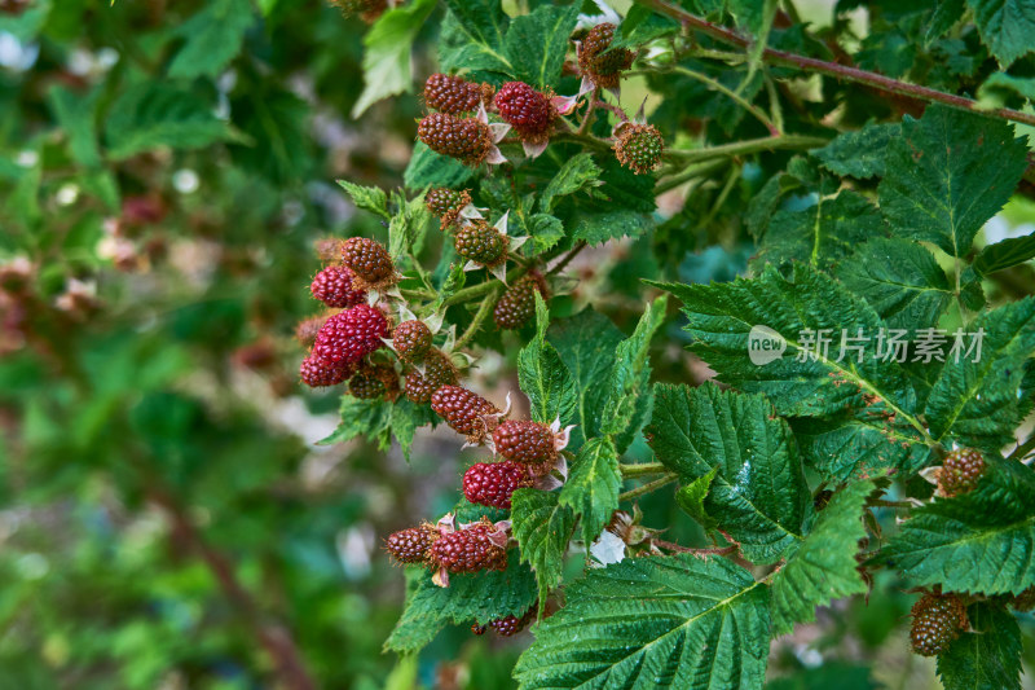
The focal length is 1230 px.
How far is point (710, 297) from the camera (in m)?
0.349
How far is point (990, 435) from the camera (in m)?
0.322
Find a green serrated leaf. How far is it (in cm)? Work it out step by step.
Location: (793, 326)
Edges: (659, 285), (915, 394)
Apparent size = sqrt((915 - 659)**2 + (394 - 285)**2) = 278 px
True size ~ 7.8 cm
Depth = focal length * true size / apparent size = 1230 * 7.8 / 278 = 34.5 cm
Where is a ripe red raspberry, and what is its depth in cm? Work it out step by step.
Location: (468, 550)
Edges: (431, 550), (506, 550)
Apparent size = 506 - 431 = 75 px
True size ~ 2.1 cm
Depth = focal length * true size / apparent size = 1230 * 2.1 / 75 = 34.4 cm
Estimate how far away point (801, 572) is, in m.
0.316
